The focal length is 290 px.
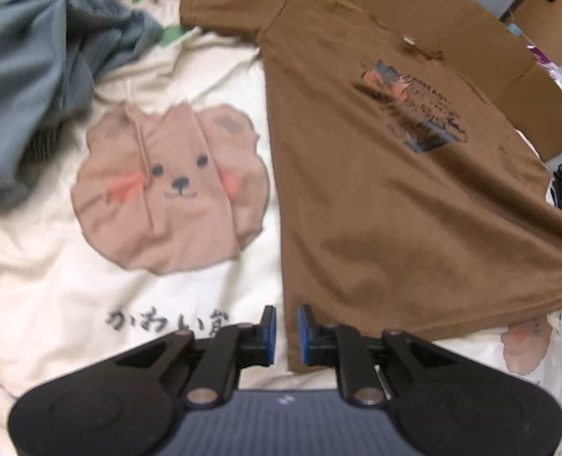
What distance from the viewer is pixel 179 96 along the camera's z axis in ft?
0.845

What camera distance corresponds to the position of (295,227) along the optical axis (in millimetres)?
229

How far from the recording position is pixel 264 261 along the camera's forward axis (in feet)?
0.725

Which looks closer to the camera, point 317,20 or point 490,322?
point 490,322

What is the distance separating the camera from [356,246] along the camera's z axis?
0.231 meters

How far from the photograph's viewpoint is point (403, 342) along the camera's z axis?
0.082m

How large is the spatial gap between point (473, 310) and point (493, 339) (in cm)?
7.0

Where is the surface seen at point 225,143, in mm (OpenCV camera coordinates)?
(-51, -78, 251)

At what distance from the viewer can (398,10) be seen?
52.4cm

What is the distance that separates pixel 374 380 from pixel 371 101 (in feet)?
1.108

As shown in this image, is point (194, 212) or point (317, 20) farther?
point (317, 20)

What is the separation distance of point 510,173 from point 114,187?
59.3 centimetres

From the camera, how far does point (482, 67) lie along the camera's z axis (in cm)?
48.4

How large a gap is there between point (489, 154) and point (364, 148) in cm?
29.1

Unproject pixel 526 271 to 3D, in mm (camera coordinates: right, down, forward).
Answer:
(331, 53, 274)

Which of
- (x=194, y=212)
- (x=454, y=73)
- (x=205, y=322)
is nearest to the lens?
(x=205, y=322)

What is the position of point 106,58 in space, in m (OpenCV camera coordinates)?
(-0.196, -0.194, 0.233)

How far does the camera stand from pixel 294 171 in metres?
0.250

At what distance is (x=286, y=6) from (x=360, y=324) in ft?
1.516

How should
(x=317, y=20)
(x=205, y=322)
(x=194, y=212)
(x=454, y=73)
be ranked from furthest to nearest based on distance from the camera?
(x=454, y=73) → (x=317, y=20) → (x=194, y=212) → (x=205, y=322)

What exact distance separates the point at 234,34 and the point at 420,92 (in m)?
0.296

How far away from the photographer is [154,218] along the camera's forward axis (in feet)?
0.691

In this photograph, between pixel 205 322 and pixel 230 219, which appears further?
pixel 230 219
